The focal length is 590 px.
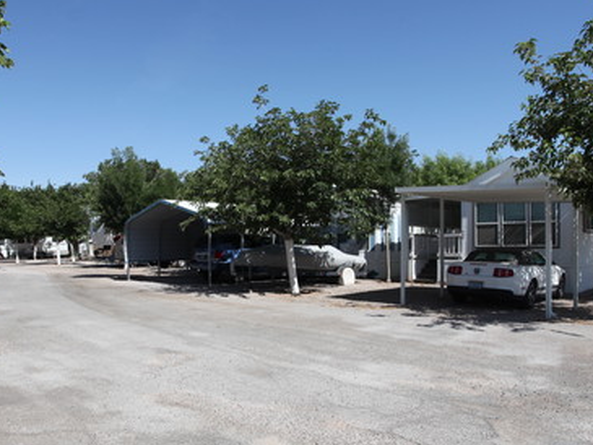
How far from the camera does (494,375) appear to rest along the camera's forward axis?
7287mm

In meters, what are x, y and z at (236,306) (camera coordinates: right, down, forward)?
(-1.54, 2.12, 14.86)

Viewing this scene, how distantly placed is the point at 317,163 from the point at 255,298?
423 cm

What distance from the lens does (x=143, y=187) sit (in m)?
35.4

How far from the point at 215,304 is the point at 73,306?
11.6ft

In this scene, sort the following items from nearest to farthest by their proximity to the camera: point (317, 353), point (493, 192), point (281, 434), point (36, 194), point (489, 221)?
point (281, 434)
point (317, 353)
point (493, 192)
point (489, 221)
point (36, 194)

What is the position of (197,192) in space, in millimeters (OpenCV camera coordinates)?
(-3051, -908, 18000)

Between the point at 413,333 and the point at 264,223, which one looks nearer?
the point at 413,333

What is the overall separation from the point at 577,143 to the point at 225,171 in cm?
942

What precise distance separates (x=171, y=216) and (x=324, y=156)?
37.5 ft

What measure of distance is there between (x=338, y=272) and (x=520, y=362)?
14.5m

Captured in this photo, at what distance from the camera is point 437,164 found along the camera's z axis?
140 ft

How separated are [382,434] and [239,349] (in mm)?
3984

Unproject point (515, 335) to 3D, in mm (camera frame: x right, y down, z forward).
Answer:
(3703, 1934, 10368)

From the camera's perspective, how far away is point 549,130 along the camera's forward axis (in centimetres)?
1150

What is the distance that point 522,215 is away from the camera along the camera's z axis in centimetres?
2149

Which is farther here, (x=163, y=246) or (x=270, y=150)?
(x=163, y=246)

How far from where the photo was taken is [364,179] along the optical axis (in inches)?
684

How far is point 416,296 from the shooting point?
55.4ft

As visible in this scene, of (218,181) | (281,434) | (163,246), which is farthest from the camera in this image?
(163,246)

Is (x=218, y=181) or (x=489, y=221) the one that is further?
(x=489, y=221)

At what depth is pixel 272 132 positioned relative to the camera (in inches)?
667

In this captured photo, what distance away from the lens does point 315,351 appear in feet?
28.3
